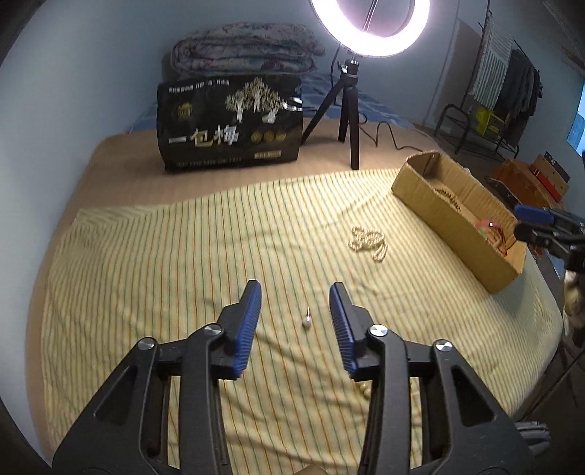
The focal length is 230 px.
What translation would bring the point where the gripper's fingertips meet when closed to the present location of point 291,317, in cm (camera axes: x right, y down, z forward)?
(-0.1, 4.7, 7.3)

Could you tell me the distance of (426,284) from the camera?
240mm

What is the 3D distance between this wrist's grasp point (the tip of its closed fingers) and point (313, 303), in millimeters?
95

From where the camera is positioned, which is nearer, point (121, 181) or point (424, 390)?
point (424, 390)

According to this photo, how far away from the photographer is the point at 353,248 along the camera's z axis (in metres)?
0.265

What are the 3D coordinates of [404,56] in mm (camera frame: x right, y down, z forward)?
(923, -1444, 1267)

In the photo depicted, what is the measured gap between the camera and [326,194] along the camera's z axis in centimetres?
32.7

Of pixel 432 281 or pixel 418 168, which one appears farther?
pixel 418 168

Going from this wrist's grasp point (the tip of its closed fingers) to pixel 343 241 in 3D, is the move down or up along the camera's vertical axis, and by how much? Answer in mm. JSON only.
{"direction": "up", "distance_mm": 22}

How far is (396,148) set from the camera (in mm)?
495

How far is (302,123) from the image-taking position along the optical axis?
34.3cm

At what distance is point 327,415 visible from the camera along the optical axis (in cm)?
14.4

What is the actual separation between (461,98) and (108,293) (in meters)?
2.848

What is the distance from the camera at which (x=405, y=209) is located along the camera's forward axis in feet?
1.079

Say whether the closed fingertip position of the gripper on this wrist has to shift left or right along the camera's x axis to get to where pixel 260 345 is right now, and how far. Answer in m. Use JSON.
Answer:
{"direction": "left", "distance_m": 0.029}

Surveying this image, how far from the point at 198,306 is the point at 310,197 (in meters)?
0.208

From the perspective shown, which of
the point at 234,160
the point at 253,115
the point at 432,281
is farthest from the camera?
the point at 234,160

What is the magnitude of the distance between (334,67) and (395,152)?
1323mm

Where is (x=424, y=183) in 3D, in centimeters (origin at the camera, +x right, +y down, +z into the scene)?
(18.9, -6.8, 27.9)

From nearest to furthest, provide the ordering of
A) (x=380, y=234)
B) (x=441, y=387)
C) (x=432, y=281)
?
(x=441, y=387), (x=432, y=281), (x=380, y=234)

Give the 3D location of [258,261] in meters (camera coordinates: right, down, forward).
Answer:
(-0.037, 0.033, 0.239)

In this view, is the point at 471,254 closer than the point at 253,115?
Yes

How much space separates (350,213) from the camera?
30.7 centimetres

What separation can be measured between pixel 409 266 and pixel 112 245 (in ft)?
1.237

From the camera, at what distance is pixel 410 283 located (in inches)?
9.42

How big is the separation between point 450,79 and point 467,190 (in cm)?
212.6

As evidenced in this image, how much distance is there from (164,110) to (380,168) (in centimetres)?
40.3
